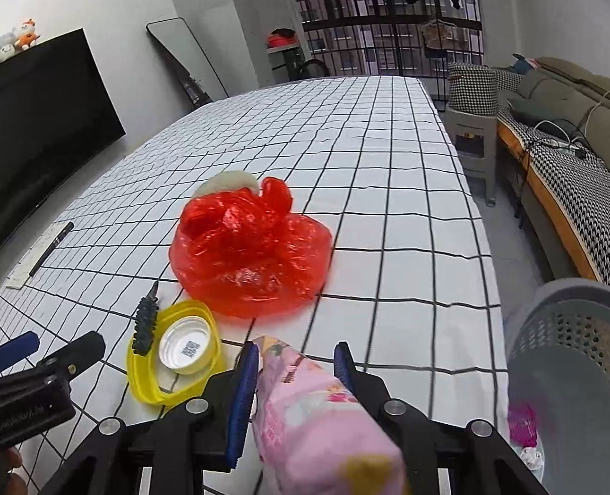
Could you check which is nearer to the camera, the point at (112, 488) or the point at (178, 97)?
the point at (112, 488)
If I'm looking through this camera, how far away is the point at (528, 262)?
approx. 41.5 inches
The point at (275, 168) closer than the point at (433, 427)?
nope
Which is nearer to us in this shot, the point at (514, 156) or the point at (162, 348)?
the point at (162, 348)
